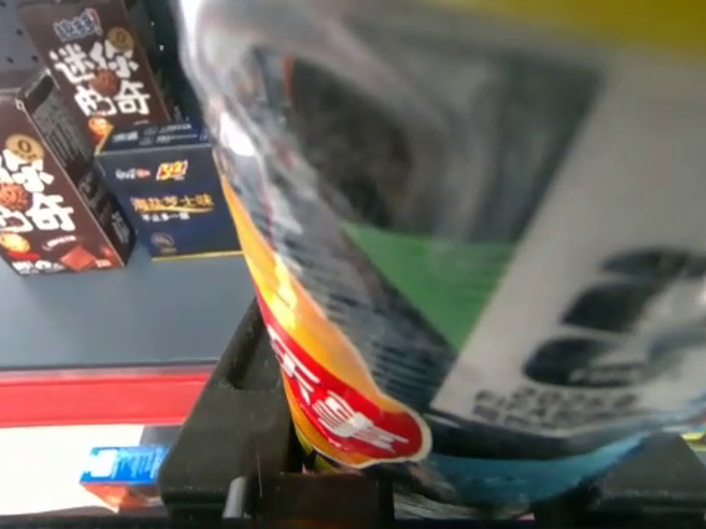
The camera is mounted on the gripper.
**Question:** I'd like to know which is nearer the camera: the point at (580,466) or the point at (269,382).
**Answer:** point at (580,466)

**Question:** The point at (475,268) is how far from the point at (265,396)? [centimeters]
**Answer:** 5.0

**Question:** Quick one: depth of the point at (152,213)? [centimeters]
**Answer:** 35.2

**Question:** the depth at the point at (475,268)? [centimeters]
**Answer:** 4.0

